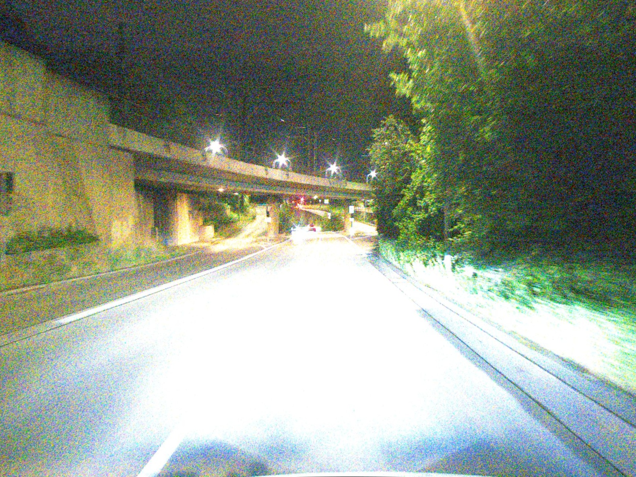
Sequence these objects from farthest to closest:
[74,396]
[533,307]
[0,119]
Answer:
[0,119] > [533,307] > [74,396]

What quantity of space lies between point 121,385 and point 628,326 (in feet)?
16.9

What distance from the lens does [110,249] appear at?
2547 cm

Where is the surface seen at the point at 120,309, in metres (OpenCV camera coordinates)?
(-3.91, 1.35, 12.94)

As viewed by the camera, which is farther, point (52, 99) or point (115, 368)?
point (52, 99)

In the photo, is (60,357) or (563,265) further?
(563,265)

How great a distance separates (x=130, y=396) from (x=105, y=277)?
1698cm

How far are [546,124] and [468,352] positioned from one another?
464 cm

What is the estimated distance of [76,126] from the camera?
86.4ft

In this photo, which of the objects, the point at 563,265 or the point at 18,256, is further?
the point at 18,256

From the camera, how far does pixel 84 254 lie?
24046 mm

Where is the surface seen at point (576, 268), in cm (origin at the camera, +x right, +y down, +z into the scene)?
(492, 55, 1200)

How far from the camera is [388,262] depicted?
2990 centimetres

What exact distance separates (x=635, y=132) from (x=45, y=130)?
20557 mm

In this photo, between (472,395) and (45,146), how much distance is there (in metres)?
21.3

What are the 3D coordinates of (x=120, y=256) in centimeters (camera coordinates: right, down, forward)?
(-777, 69, 2570)

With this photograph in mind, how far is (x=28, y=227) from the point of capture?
22.4 meters

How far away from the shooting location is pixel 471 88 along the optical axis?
412 inches

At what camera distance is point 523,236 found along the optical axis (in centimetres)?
1420

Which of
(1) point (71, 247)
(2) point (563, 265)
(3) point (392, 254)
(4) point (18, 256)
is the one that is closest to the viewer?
(2) point (563, 265)

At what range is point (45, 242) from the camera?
74.0 feet

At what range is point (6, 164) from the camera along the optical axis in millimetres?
21149

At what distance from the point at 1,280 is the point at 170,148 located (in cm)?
2238
